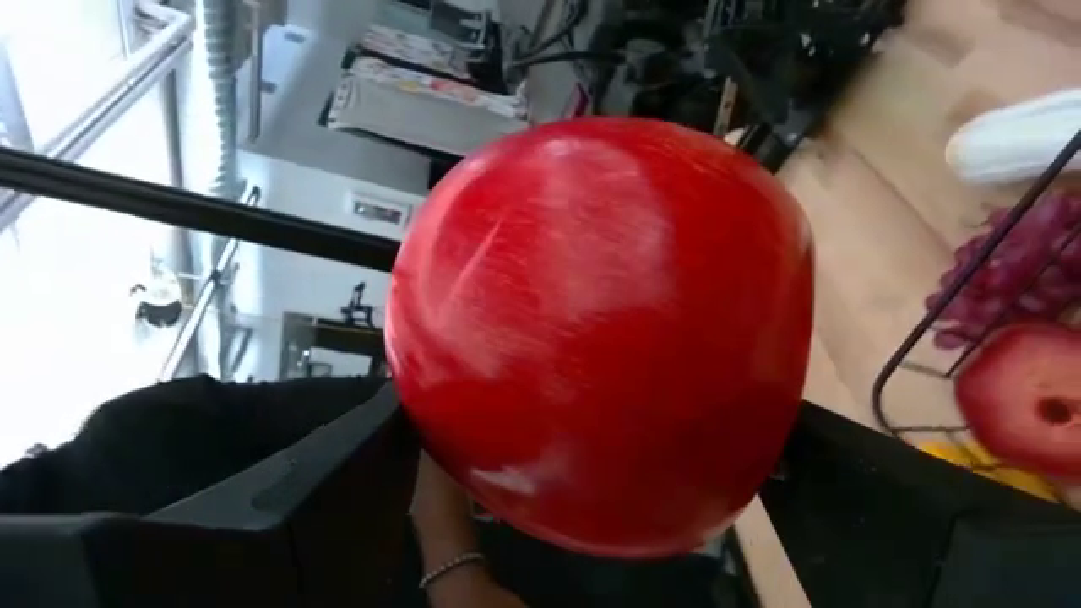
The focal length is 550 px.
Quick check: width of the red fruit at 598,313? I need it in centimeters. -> roughly 6.5 cm
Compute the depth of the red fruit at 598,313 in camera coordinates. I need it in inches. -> roughly 3.0 in
